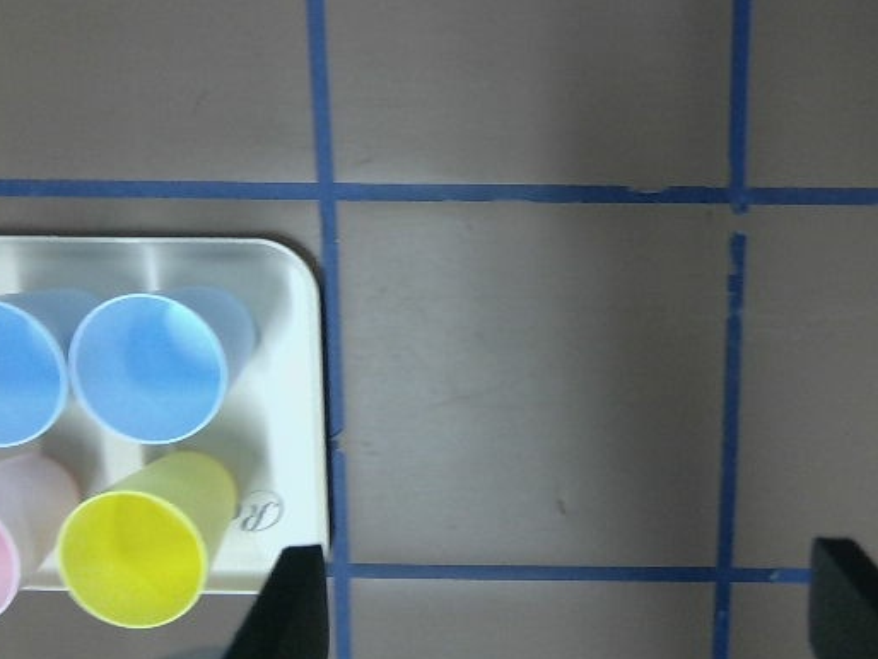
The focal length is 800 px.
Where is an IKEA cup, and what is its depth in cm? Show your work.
Pixel: (139, 545)
Edge pixels: (118, 481), (192, 604)
Size in pixels = √((192 - 118)² + (604 - 481)²) = 144 px
True size ≈ 7.3 cm
Distance = focal length · true size / size in pixels = 800 · 7.3 / 144 = 40.6 cm
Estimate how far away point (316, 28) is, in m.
0.44
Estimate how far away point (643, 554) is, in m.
0.50
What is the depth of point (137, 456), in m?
0.48
